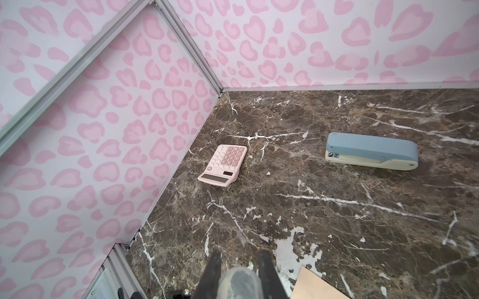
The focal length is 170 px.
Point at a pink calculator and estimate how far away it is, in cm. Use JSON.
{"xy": [220, 173], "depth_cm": 50.4}
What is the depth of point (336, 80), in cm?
50.3
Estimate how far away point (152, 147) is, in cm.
66.0
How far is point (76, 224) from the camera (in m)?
0.527
